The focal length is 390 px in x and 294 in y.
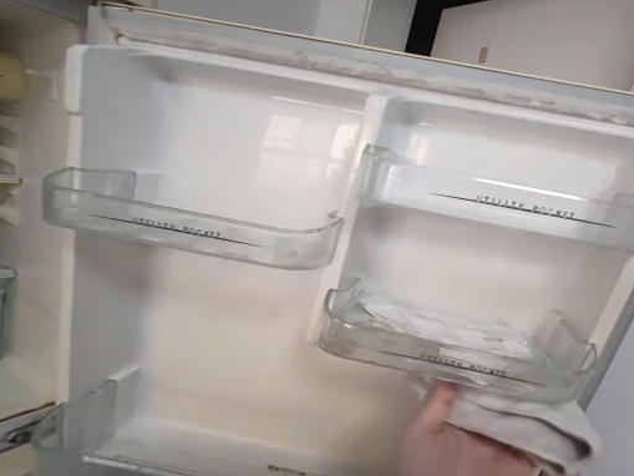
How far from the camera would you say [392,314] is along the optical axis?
0.327 m

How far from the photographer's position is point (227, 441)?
0.440 m

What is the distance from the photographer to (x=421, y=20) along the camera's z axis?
1339 millimetres

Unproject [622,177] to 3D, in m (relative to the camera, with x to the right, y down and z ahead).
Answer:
(0.236, -0.063, 0.253)

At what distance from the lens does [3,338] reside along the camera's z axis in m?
0.632

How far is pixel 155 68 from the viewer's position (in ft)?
1.179

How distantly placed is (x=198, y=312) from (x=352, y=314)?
18.5 centimetres

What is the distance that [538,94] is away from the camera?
0.837 ft

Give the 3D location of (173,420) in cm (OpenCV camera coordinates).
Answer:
(-14.6, 26.1, 46.7)

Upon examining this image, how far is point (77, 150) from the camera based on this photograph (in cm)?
32.9

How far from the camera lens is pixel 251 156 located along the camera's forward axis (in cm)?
37.3

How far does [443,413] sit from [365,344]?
0.083m

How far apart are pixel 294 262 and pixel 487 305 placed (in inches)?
7.20

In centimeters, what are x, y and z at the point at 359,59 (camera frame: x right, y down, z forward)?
(3.3, -17.7, 29.2)

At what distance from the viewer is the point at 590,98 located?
9.55 inches
